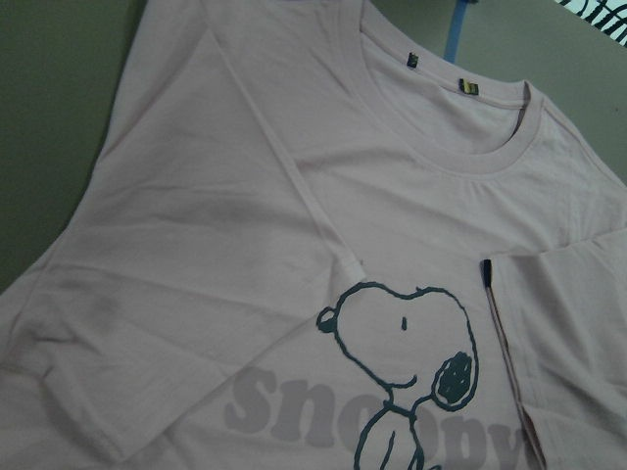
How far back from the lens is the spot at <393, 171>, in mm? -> approximately 316 mm
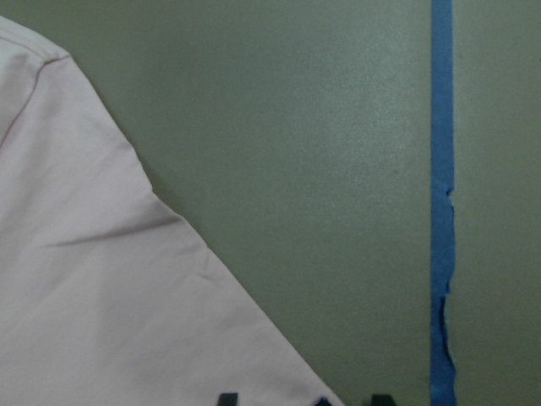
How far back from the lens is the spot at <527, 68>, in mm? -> approximately 182 mm
